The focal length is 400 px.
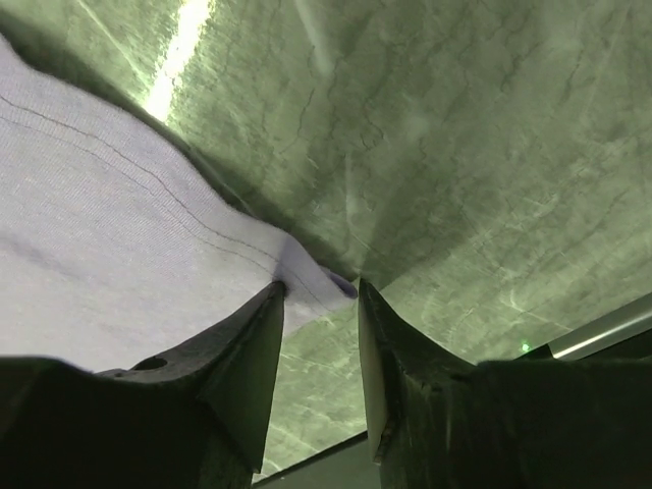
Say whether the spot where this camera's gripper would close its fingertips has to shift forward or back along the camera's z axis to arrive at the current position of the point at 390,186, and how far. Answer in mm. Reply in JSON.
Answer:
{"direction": "back", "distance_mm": 32}

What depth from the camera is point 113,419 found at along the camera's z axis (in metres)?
0.04

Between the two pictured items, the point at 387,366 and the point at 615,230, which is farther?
the point at 615,230

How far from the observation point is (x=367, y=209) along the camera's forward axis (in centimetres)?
12.3

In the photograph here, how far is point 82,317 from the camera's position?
0.17 m

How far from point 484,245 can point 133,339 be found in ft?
0.51

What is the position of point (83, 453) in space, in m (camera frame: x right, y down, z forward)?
(-0.025, 0.021, 0.039)

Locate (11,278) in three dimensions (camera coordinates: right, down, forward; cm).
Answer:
(-12.4, 1.4, 15.2)

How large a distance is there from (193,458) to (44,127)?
0.09 metres

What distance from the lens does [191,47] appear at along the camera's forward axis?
92 mm

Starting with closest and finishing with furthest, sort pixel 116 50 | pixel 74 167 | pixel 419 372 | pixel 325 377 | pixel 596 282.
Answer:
pixel 419 372
pixel 116 50
pixel 74 167
pixel 596 282
pixel 325 377

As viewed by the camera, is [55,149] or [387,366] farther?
[55,149]

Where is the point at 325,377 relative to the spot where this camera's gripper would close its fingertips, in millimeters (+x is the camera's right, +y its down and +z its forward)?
(1, 48, 48)

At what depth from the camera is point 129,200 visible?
122 mm

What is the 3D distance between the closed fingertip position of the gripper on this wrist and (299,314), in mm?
17

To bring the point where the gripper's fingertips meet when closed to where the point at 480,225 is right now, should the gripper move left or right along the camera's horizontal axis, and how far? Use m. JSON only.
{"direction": "right", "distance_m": 0.051}

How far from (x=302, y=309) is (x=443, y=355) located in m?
0.08

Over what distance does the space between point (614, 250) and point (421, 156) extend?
76 millimetres

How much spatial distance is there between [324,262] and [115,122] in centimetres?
7.6

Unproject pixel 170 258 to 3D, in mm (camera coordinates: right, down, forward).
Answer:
(-57, 6, 140)

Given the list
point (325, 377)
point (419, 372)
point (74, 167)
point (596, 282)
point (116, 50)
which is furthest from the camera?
point (325, 377)

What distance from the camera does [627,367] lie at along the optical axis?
0.110 ft

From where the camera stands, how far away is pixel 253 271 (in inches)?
5.61

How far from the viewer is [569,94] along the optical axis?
9.6 cm

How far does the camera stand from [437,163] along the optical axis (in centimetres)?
11.1

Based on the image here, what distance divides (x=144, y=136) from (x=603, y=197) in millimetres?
131

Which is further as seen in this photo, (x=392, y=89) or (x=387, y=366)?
(x=392, y=89)
